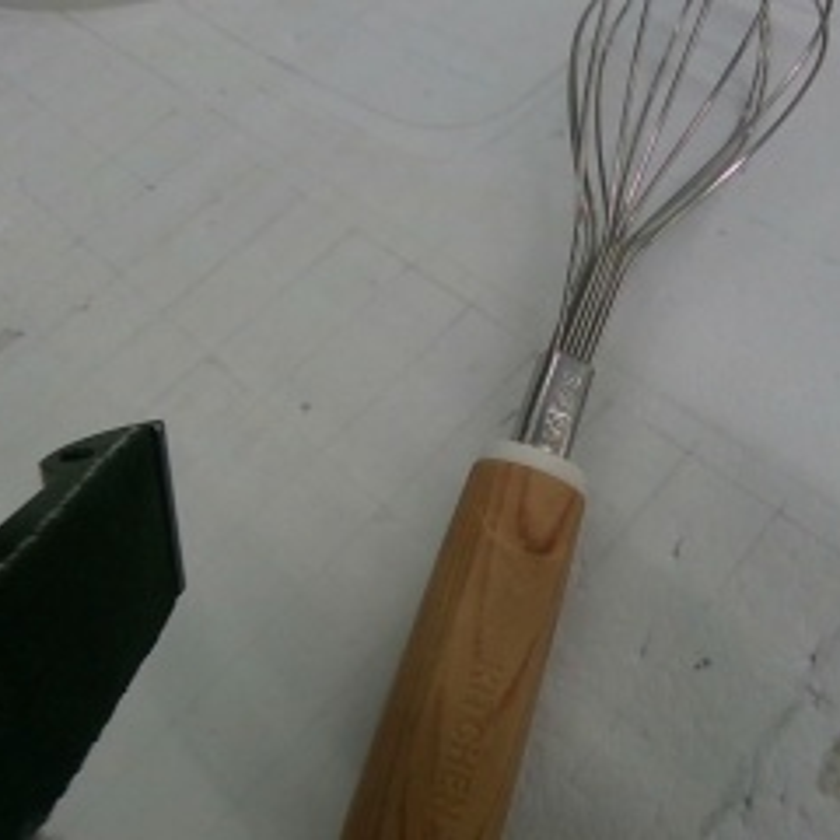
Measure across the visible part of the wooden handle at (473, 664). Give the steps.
Real size ~ 2.1 cm
Endpoints: (408, 643), (538, 686)
Size in pixels = sqrt((538 - 408)**2 + (686 - 643)**2) = 137 px
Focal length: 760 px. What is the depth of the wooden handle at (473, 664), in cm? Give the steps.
Depth = focal length * real size / size in pixels = 760 * 2.1 / 137 = 11.6 cm
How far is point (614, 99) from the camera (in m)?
0.199
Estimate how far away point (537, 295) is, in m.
0.172
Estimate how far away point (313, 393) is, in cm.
16.8
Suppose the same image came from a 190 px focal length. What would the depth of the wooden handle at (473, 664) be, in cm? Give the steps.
Depth = focal length * real size / size in pixels = 190 * 2.1 / 137 = 2.9 cm
